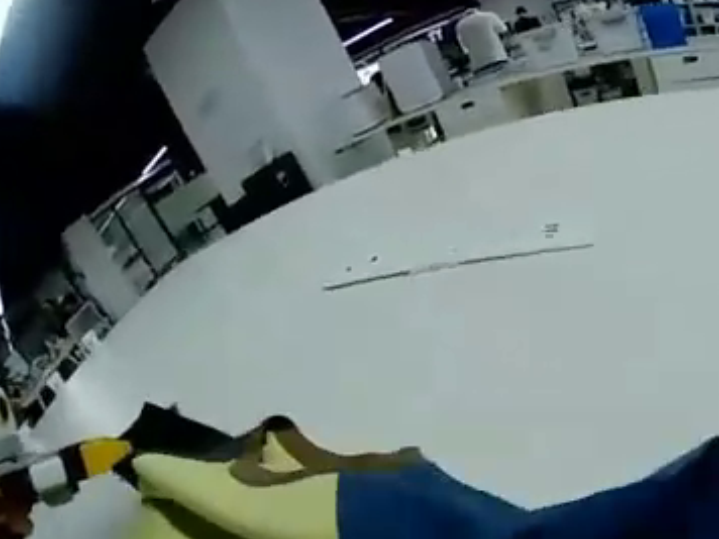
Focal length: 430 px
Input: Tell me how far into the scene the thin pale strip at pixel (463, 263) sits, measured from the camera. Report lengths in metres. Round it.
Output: 0.4 m
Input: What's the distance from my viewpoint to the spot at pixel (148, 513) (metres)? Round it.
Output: 0.3 m
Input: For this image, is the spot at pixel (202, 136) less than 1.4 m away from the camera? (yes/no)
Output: No
